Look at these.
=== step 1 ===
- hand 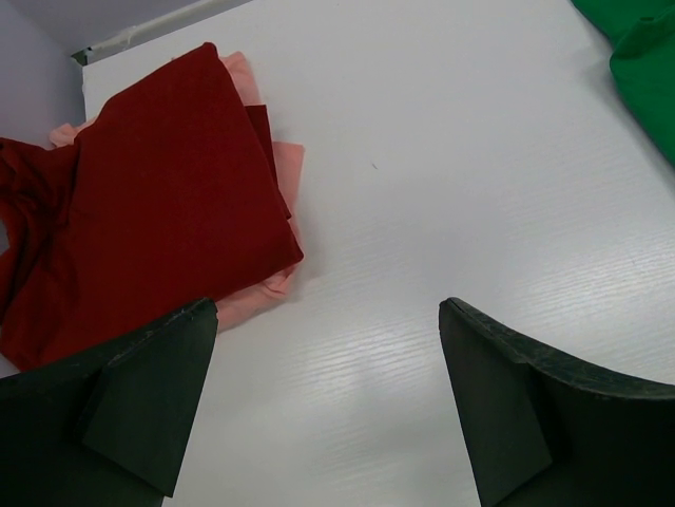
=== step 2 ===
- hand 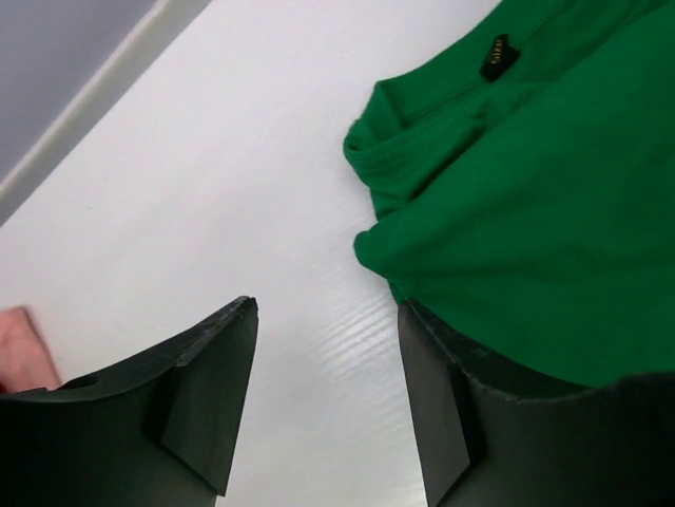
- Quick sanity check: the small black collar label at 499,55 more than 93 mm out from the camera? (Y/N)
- Y.
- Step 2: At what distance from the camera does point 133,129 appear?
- 291 mm.
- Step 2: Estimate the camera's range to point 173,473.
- 79 mm.
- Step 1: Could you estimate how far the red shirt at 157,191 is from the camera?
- 327 mm.
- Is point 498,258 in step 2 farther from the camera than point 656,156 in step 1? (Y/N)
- N.
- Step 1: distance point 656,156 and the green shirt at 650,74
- 68 mm.
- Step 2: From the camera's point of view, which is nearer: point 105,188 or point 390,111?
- Point 390,111.
